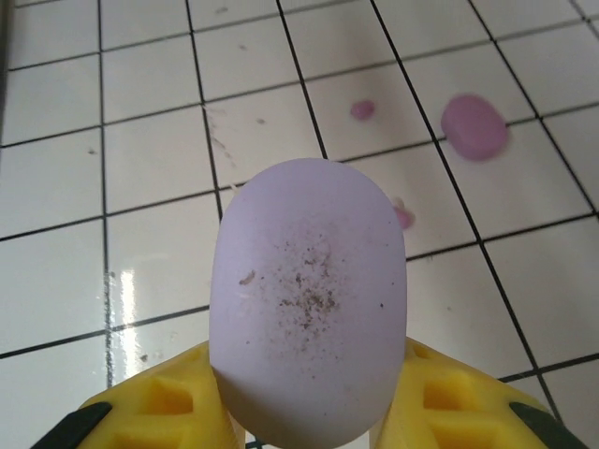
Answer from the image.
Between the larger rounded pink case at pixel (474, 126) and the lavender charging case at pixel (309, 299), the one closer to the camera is the lavender charging case.
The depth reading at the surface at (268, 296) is 3 inches.
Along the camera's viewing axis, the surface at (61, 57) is 16 inches out.
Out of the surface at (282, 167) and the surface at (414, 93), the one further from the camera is the surface at (414, 93).
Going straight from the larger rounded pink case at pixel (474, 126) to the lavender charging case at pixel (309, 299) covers 12 inches.
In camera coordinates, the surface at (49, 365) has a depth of 11 inches.
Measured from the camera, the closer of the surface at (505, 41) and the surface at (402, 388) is the surface at (402, 388).
